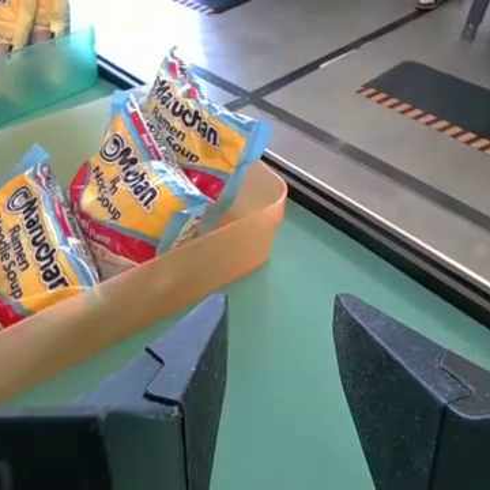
<question>The blue-and-yellow packets at pixel (x=34, y=260) left of the gripper?</question>
<answer>Yes</answer>
<question>So how far away from us is the tan tray at pixel (x=109, y=320) in this picture (cm)? Answer in a sentence.</question>
<answer>It's roughly 26.3 cm from the lens.</answer>
<question>Where is the tan tray at pixel (x=109, y=320) left-right relative to the gripper fingers, and how far (cm)? Answer in a sentence.</question>
<answer>I'd say 9.3 cm to the left.</answer>
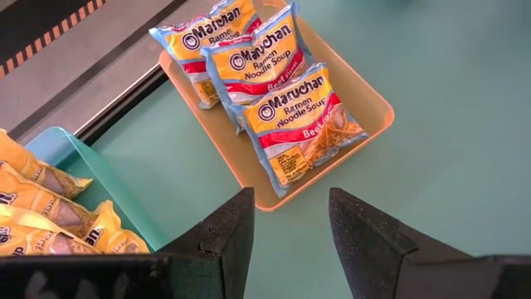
<question>The tan rectangular tray at pixel (x=365, y=86) left of the gripper?</question>
<answer>No</answer>
<question>So how far away from us is the tan rectangular tray at pixel (x=365, y=86) in this picture (cm)? Answer in a sentence.</question>
<answer>It's roughly 30.9 cm from the lens.</answer>
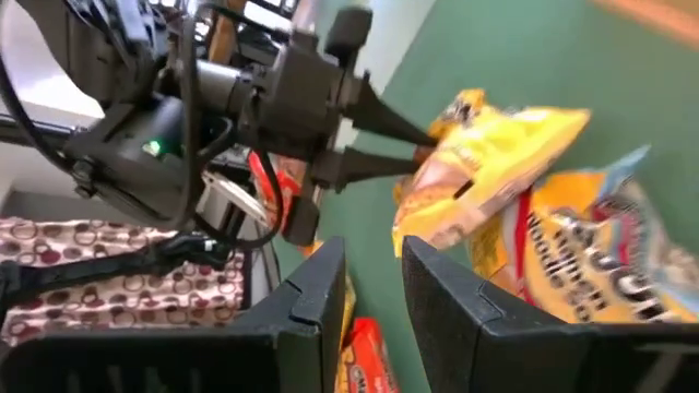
<question>The orange-and-red packet at pixel (x=590, y=261) left of the gripper?</question>
<answer>No</answer>
<question>So how far away from us is the orange-and-red packet at pixel (x=590, y=261) in this picture (cm)? Answer in a sentence.</question>
<answer>It's roughly 15.5 cm from the lens.</answer>
